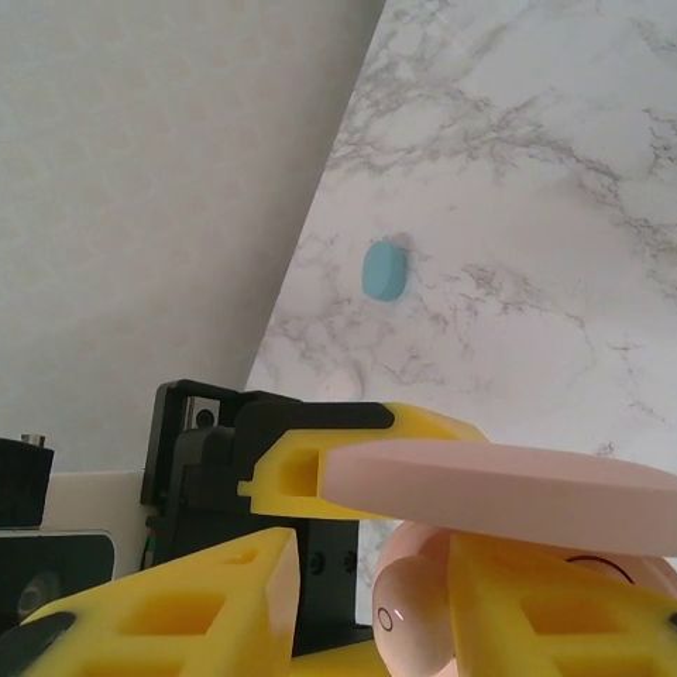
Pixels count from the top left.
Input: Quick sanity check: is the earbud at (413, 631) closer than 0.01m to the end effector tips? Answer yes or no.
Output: no
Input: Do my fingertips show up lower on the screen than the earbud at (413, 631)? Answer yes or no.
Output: no
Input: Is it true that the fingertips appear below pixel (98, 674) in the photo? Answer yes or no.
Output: no
